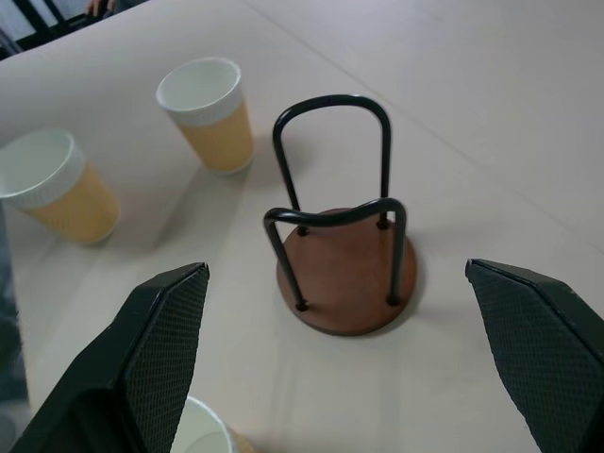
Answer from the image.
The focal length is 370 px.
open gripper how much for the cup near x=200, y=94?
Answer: Approximately 6.1 cm.
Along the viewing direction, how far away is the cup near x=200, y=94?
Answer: Maybe 33.5 cm.
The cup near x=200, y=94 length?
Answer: It's about 9.9 cm long.
